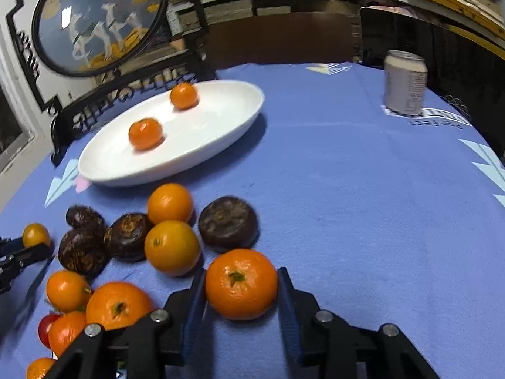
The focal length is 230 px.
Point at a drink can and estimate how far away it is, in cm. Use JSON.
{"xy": [405, 82], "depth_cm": 20.3}
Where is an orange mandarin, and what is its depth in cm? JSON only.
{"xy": [240, 283], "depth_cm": 10.4}
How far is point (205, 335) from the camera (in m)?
0.118
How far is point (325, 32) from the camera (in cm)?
70.9
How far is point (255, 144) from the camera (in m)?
0.237
